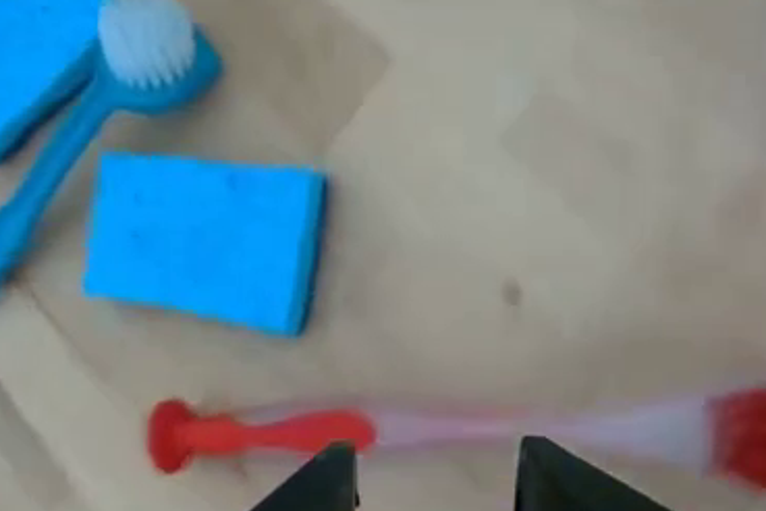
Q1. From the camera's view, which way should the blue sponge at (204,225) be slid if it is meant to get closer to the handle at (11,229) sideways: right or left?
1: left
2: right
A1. 1

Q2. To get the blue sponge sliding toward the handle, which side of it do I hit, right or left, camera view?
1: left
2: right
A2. 2

